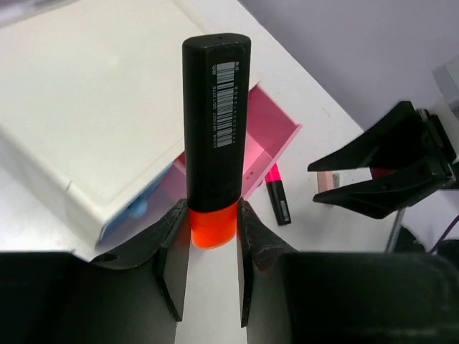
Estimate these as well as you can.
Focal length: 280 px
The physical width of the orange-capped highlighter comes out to 1 in.
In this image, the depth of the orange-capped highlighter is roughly 3 in.
